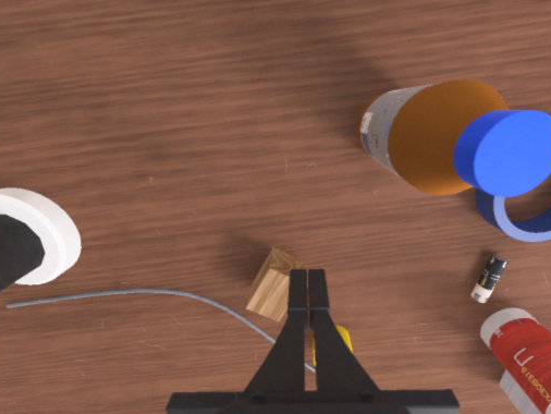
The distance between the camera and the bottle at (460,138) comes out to 93 mm.
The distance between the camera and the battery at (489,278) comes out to 235 mm.
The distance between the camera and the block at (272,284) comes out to 228 mm.
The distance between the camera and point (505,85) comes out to 187 mm.
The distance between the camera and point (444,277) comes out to 252 mm.
